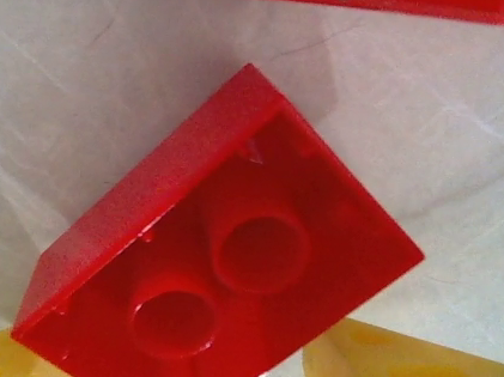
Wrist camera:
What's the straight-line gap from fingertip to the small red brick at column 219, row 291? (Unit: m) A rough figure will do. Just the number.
0.03
